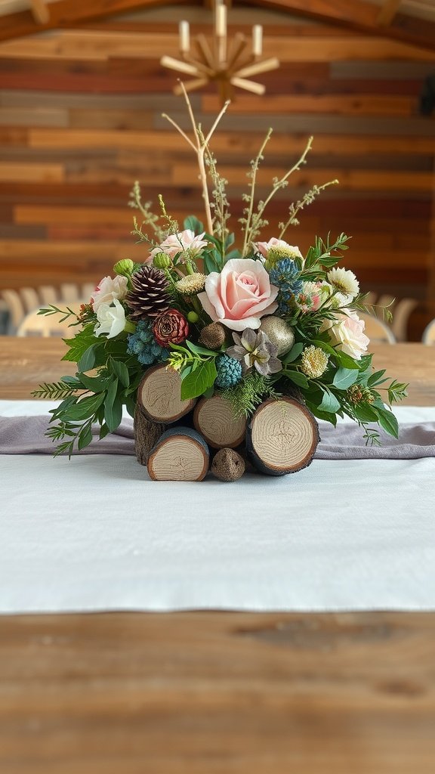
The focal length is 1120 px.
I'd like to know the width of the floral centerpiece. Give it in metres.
0.39
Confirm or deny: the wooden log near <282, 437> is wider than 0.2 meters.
no
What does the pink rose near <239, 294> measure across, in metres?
0.09
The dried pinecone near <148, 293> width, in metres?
0.06
